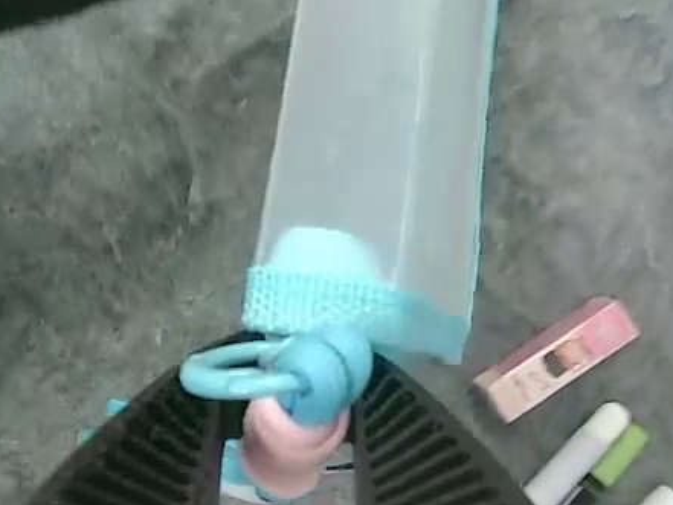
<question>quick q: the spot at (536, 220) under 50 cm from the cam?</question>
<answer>yep</answer>
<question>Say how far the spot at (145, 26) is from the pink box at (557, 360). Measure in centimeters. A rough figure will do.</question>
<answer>That's roughly 19 cm.</answer>
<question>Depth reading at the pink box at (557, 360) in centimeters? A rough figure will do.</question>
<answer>Maybe 25 cm.</answer>
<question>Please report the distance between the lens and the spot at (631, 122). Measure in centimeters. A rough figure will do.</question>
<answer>That's 27 cm.</answer>
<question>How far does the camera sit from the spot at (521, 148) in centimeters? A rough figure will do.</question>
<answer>26 cm, roughly.</answer>
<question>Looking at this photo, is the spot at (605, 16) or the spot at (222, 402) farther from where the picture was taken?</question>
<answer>The spot at (605, 16) is further.</answer>
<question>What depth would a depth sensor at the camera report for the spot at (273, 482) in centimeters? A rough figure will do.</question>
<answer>It's 12 cm away.</answer>
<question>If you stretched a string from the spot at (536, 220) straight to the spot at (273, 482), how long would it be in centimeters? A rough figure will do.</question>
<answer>Roughly 17 cm.</answer>
